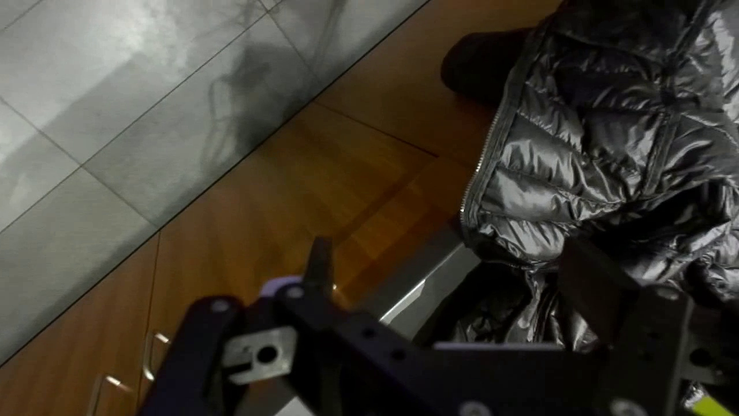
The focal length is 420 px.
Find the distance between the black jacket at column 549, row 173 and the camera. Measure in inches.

about 14.7 inches

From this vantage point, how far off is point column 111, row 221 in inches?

about 43.7 inches

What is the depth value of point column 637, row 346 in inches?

about 3.5 inches

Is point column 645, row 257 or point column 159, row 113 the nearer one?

point column 645, row 257

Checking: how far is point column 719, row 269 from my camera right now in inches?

about 14.8 inches

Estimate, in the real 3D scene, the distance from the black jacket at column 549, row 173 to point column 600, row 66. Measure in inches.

about 4.7 inches

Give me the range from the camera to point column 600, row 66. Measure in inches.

about 15.6 inches

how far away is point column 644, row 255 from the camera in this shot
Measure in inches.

about 14.9 inches

